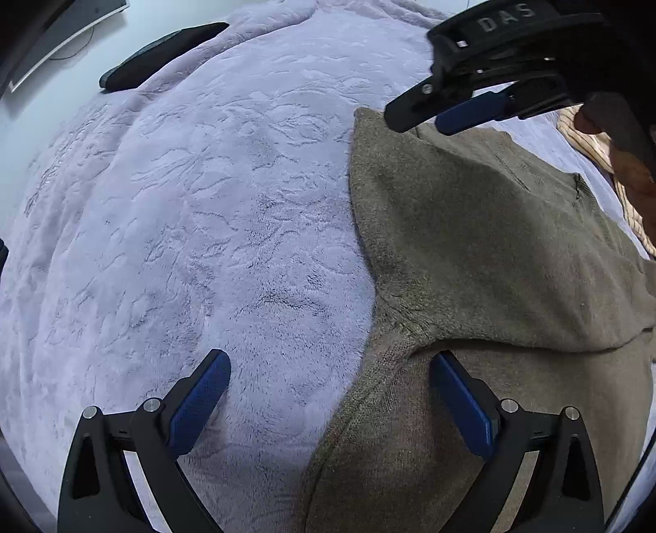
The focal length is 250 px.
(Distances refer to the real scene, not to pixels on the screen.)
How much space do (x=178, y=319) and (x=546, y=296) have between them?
225mm

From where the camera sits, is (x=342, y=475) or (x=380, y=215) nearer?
(x=342, y=475)

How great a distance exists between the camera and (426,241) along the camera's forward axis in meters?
0.13

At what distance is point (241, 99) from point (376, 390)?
0.26 metres

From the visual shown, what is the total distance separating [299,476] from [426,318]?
9.8 cm

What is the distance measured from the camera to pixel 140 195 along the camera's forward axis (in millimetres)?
149

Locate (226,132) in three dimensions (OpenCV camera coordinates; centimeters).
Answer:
(-8.6, -12.2, 17.1)

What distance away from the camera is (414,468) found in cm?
9.2

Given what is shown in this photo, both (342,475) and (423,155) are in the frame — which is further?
(423,155)

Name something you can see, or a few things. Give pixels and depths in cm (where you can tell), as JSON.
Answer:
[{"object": "olive knit garment", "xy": [484, 254], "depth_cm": 13.0}, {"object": "pale fleecy blanket", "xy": [197, 213], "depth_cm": 14.3}, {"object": "dark cushion", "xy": [163, 55]}]

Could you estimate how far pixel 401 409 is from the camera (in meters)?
0.10

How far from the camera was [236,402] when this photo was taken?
0.348ft

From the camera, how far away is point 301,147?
167 millimetres

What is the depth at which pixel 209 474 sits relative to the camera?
0.290 ft

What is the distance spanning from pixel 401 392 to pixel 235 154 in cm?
18.7

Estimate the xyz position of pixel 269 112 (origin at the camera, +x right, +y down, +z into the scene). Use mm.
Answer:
(-53, -147, 182)

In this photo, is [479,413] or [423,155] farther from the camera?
[423,155]

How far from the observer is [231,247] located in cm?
13.6
